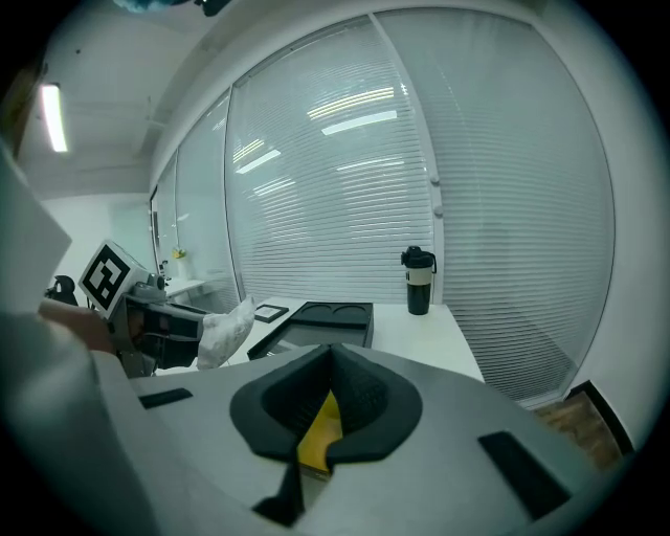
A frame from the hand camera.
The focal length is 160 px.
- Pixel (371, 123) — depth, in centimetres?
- About 46.9 cm from the camera.
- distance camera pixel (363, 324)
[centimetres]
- 32.0 cm, roughly.
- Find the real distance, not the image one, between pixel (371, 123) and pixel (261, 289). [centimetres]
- About 94.7 cm, straight-line.
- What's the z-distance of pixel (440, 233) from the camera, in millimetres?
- Close to 454 mm.
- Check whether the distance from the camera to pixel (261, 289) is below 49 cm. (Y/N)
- N
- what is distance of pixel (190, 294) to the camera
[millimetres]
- Approximately 1335 mm.
